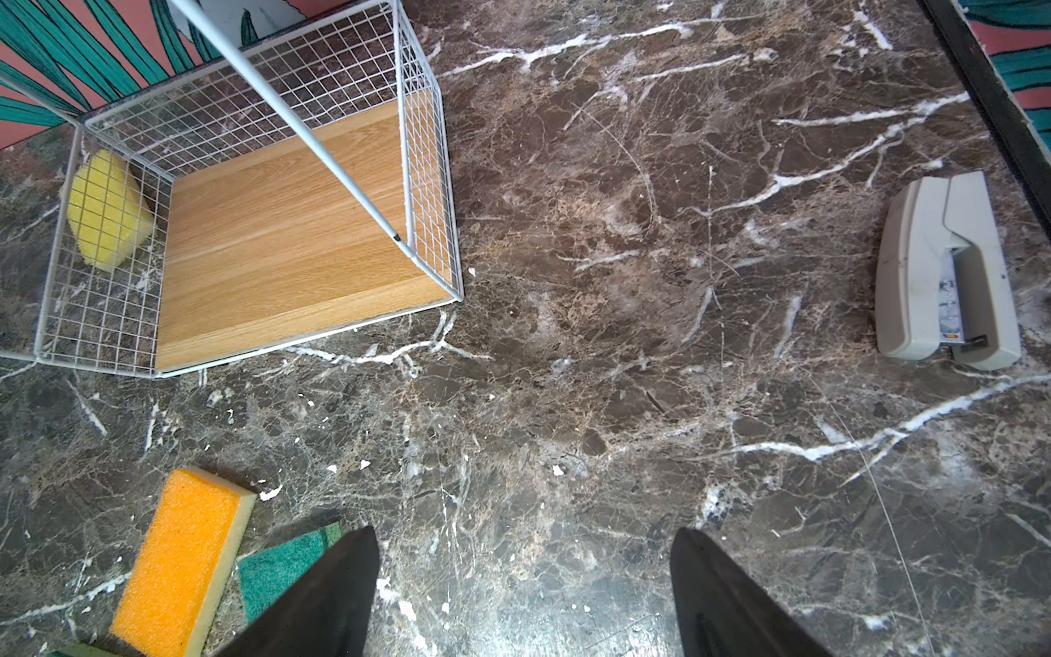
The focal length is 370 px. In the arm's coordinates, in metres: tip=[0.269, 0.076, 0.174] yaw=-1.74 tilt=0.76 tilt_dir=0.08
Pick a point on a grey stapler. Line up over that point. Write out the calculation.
Grey stapler: pixel (946, 272)
Spot straight below the gripper: (577, 487)
Gap right in the picture ≈ 0.215 m
Gap up in the picture ≈ 0.115 m
Picture right, in the arm's axes = (cos(yaw), sin(yaw)) = (cos(-1.74), sin(-1.74)) = (-0.168, -0.986)
Picture up, in the arm's axes = (-sin(yaw), cos(yaw)) = (0.986, -0.168)
Move = gap right · picture right + gap up · picture up = 0.215 · (-0.168, -0.986) + 0.115 · (0.986, -0.168) = (0.077, -0.231) m
Target = tip + move = (0.269, 0.076) + (0.077, -0.231) = (0.346, -0.155) m
Length of the move = √(0.077² + (-0.231)²) = 0.243 m
Lined up before the move (within 0.02 m)? 0.243 ≥ 0.02, so no
